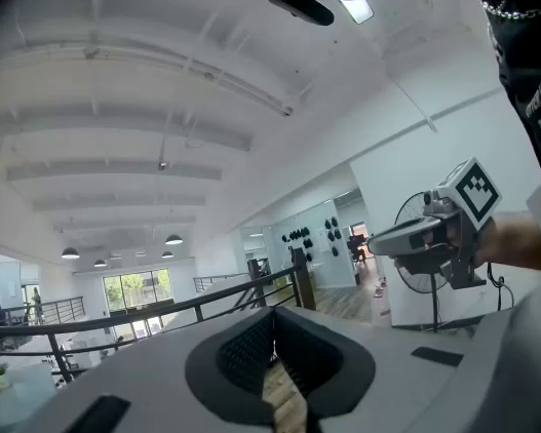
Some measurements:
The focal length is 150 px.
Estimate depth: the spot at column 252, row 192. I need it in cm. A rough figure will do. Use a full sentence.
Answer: The spot at column 252, row 192 has a depth from the camera of 322 cm.
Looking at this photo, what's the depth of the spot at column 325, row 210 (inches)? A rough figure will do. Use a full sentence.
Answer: The z-distance from the camera to the spot at column 325, row 210 is 158 in.
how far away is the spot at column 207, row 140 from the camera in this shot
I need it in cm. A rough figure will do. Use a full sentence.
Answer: The spot at column 207, row 140 has a depth from the camera of 260 cm.
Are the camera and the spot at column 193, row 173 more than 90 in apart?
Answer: yes
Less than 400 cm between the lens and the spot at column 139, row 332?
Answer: no
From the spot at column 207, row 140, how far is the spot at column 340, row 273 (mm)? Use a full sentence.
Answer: The spot at column 340, row 273 lies at a distance from the spot at column 207, row 140 of about 4250 mm.
